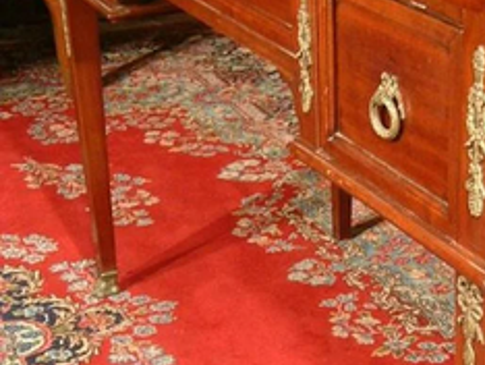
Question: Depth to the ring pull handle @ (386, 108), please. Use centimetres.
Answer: 179.2

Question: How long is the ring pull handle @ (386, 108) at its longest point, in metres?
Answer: 0.067

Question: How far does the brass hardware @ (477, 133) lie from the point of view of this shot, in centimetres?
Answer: 161.3

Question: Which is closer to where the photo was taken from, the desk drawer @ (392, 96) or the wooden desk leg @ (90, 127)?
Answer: desk drawer

